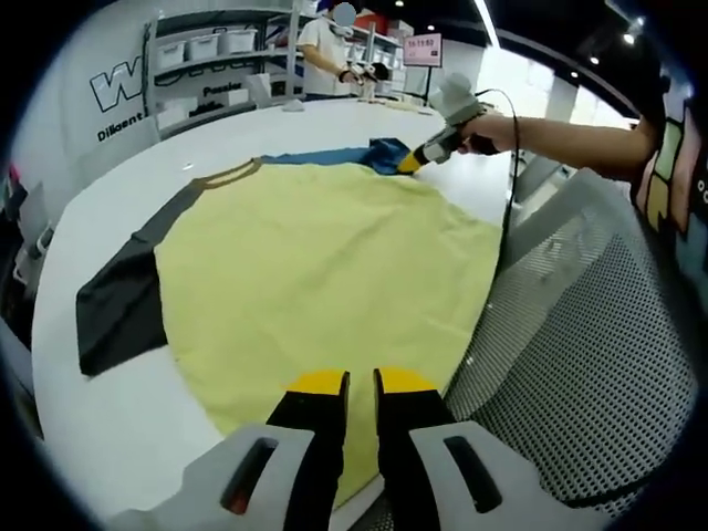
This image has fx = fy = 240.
**Question:** Depth difference? pixel (538,169) vs. the garment located at (321,277).
**Answer:** 22.0 inches

**Question:** Between the garment located at (321,277) and pixel (239,417), how far is it?
**Answer:** 5.1 inches

**Question:** Who is nearer to the camera, pixel (185,408) or pixel (285,108)?
**Answer:** Pixel (185,408)

**Question:** For this image, determine the depth of pixel (414,395).
**Answer:** 3.3 inches

**Question:** in the picture how much farther away pixel (470,99) is than pixel (239,417)
**Answer:** 5.2 inches

